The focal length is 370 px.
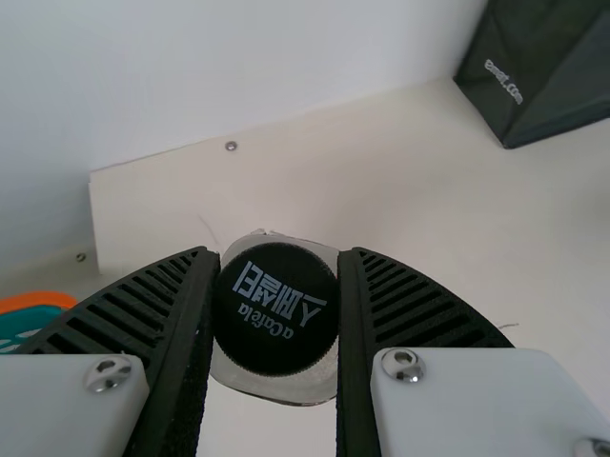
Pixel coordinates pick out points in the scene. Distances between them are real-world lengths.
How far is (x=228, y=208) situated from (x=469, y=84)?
1.145 ft

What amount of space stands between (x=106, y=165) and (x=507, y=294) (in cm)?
46.8

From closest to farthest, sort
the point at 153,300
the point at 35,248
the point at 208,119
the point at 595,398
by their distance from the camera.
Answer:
the point at 153,300
the point at 595,398
the point at 208,119
the point at 35,248

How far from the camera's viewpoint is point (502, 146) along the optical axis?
0.457 metres

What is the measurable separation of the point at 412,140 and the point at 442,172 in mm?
57

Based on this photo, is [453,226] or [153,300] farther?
[453,226]

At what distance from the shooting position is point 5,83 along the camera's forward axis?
1.049 feet

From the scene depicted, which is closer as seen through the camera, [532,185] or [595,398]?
[595,398]

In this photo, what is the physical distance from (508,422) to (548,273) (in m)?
0.397

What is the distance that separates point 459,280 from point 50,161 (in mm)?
459

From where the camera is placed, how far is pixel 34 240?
0.504 meters

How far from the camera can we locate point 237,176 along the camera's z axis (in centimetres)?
43.7

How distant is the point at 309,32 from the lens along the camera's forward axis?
382mm

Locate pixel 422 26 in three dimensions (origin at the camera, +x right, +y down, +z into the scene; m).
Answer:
(0.135, -0.226, 0.423)

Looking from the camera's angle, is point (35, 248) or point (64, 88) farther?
point (35, 248)

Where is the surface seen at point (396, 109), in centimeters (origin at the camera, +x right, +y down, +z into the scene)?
(11.8, -14.8, 48.3)

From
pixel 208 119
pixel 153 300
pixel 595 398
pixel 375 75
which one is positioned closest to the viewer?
pixel 153 300

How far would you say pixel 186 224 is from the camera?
0.410 metres

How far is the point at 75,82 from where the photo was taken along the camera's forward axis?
0.340 metres

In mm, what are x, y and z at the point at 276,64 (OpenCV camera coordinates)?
(-31, -172, 401)

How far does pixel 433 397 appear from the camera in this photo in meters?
0.061

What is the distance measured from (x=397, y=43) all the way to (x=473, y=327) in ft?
1.397

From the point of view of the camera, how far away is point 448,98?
0.492m
